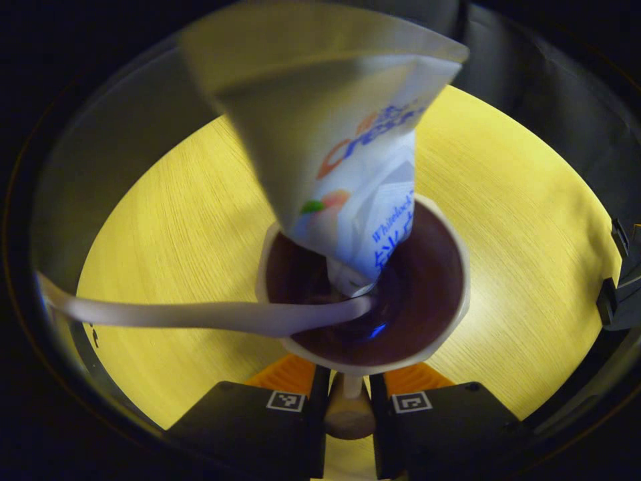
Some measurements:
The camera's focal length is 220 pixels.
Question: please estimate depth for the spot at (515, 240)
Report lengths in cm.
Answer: Approximately 14.8 centimeters.

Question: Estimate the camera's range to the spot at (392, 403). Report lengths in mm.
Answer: Approximately 56 millimeters.

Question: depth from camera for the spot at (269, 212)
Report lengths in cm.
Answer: Approximately 19.8 centimeters.

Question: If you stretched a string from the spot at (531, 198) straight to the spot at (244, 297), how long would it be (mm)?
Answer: Approximately 337 millimeters.

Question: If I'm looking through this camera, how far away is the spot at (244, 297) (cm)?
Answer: Approximately 17.0 centimeters.

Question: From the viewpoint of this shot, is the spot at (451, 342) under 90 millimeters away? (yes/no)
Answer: No.

